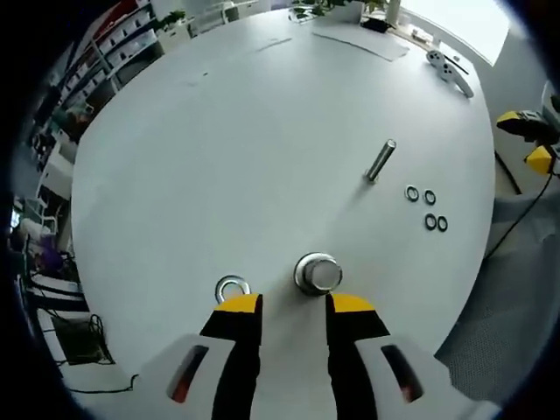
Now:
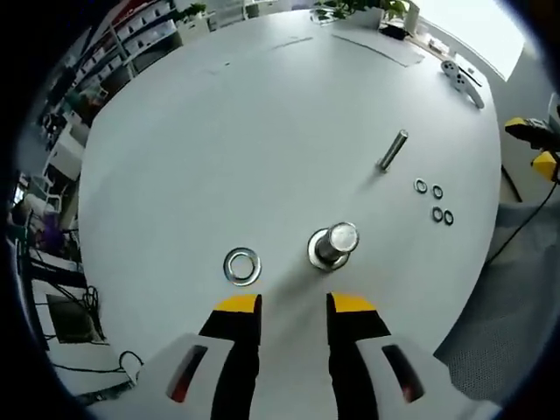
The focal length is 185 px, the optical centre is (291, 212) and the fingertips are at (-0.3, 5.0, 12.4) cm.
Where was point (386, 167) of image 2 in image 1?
[374, 178]
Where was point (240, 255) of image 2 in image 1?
[231, 283]
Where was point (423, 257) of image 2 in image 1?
[417, 267]
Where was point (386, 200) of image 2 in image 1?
[375, 213]
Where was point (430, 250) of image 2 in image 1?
[424, 259]
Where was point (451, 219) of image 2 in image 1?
[445, 225]
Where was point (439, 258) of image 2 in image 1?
[434, 266]
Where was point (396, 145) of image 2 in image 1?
[383, 156]
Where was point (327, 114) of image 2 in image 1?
[310, 122]
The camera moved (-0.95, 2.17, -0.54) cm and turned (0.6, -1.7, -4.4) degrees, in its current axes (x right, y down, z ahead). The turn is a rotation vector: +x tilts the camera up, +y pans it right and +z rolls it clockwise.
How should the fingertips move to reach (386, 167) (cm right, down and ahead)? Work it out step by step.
Same point in image 1: (374, 178)
Lens distortion: too large to triangulate
Estimated depth ≈ 18.0 cm
Right of the camera ≈ 10.4 cm
Down from the camera ≈ -5.0 cm
From the fingertips = (right, down, depth) − fingertips = (10.4, -5.0, 18.0) − (-0.3, 5.0, 12.4) = (10.7, -10.0, 5.6) cm
If I closed now, would that point be between the fingertips? no
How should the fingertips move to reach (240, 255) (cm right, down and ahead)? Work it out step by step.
Same point in image 1: (231, 283)
Lens distortion: too large to triangulate
Estimated depth ≈ 16.5 cm
Right of the camera ≈ -4.7 cm
Down from the camera ≈ 4.0 cm
From the fingertips = (right, down, depth) − fingertips = (-4.7, 4.0, 16.5) − (-0.3, 5.0, 12.4) = (-4.4, -1.0, 4.1) cm
If I closed now, would that point be between the fingertips? no
